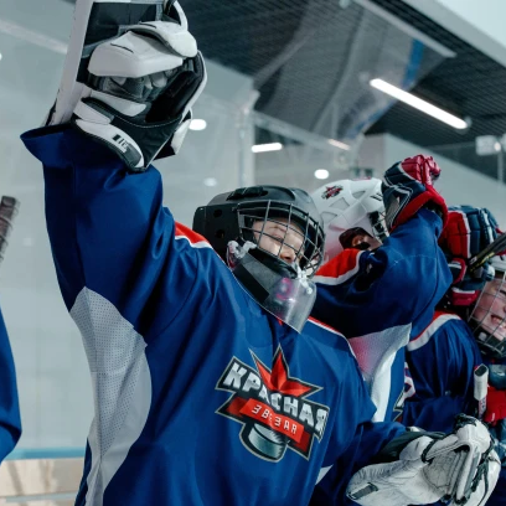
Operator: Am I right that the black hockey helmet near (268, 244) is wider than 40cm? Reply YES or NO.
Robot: NO.
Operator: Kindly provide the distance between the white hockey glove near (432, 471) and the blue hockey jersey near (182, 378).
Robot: 53cm.
